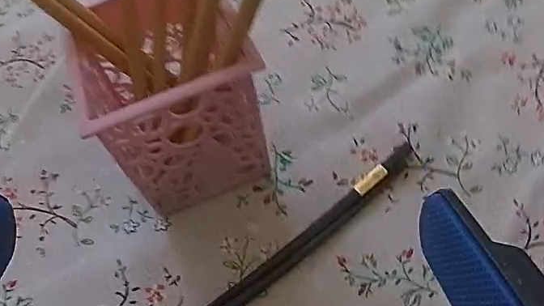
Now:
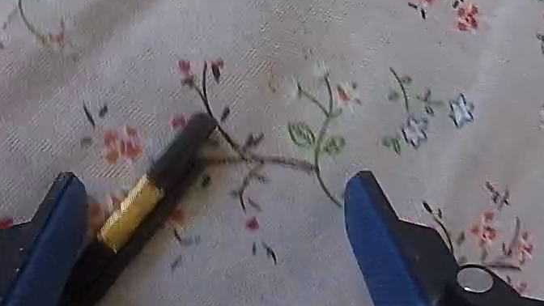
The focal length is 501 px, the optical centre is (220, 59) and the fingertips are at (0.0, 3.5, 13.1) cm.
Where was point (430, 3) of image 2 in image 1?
[523, 106]
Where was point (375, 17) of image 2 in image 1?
[492, 111]
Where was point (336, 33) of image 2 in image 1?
[471, 117]
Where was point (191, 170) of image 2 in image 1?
[399, 169]
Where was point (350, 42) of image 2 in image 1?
[478, 121]
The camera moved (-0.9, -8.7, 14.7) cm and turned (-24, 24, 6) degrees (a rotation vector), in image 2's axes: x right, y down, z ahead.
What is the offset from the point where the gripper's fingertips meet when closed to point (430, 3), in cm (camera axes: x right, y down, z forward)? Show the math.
In image 1: (523, 106)
Lens distortion: too large to triangulate
Depth ≈ 14.9 cm
Right of the camera ≈ 6.7 cm
Down from the camera ≈ -1.8 cm
Offset = (right, down, depth) − fingertips = (6.7, -1.8, 14.9) − (0.0, 3.5, 13.1) = (6.7, -5.3, 1.8) cm
If I closed now, would that point be between the fingertips? no
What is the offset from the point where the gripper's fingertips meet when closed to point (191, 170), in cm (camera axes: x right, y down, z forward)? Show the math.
In image 1: (399, 169)
Lens distortion: large, but it has little effect on this depth
Without the rotation = (399, 169) rotated by (24, -24, -6) degrees = (178, -54)
Parallax in y = -54 − 170 = -224 px
Pixels from centre = -54 − 59 = -113 px
Depth = (focal length × move down − pixels from centre × move ahead) ÷ parallax = (501 × (-8.7) − (-113) × 14.7) ÷ (-224) = (-4358.7 − (-1661.1)) ÷ (-224) = -2697.6 ÷ (-224) = 12.0 cm
Right of the camera = (x − centre x) × depth ÷ focal length = (191 − 220) × 12.0 ÷ 501 = -0.7 cm
Down from the camera = (y − centre y) × depth ÷ focal length = (170 − 59) × 12.0 ÷ 501 = 2.7 cm
Offset = (right, down, depth) − fingertips = (-0.7, 2.7, 12.0) − (0.0, 3.5, 13.1) = (-0.7, -0.8, -1.1) cm
If I closed now, would that point be between the fingertips? yes
